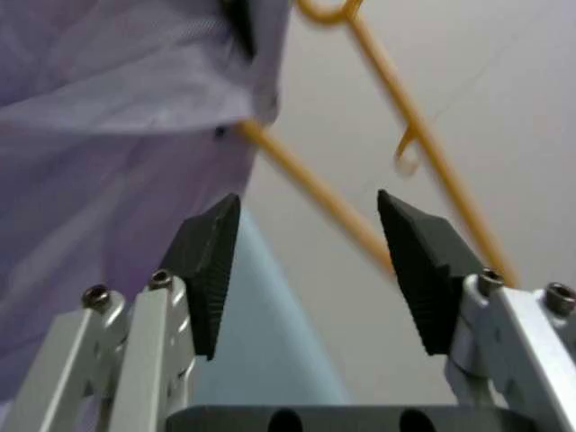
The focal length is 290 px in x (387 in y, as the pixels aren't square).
Pixel [552, 147] is it farther from camera than pixel [446, 61]? Format: JSON

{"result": false}

Pixel [298, 392] is it farther from camera than pixel [437, 67]? Format: JSON

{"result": false}

Pixel [341, 254] is how far from the camera in mm? Format: JSON

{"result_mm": 710}

How far from pixel [552, 147] is pixel [298, 392] in mm? Format: JSON

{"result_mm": 680}

In this picture, how far from the camera is pixel [511, 82] in mm? Format: JSON

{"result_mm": 704}

Please report the distance between the lens and pixel [359, 378]. Give it in mm. Format: JSON

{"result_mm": 619}

How far is pixel [437, 67] from pixel [341, 254] in mm? Format: JSON

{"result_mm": 451}

Could you work out the distance between pixel [446, 61] and pixel [359, 378] in mm? Format: JSON

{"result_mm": 634}

